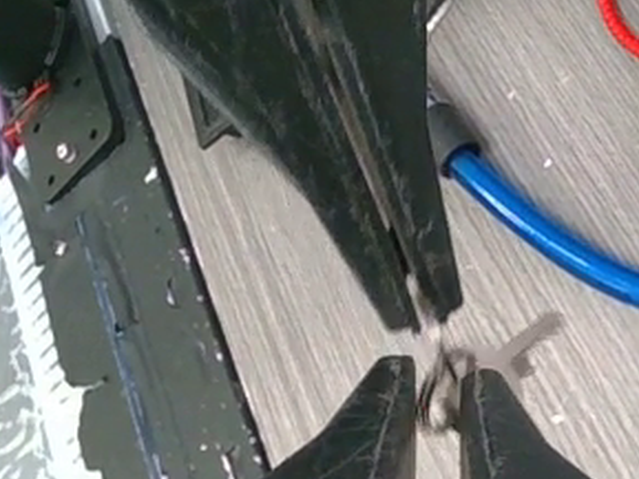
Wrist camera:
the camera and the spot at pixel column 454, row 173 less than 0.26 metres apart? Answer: No.
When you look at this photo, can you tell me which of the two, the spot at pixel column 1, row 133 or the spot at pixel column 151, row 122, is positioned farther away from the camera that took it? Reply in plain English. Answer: The more distant is the spot at pixel column 1, row 133.
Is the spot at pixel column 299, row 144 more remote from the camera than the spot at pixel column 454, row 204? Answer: No.
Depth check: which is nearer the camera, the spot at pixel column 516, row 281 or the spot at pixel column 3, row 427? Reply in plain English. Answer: The nearer one is the spot at pixel column 516, row 281.
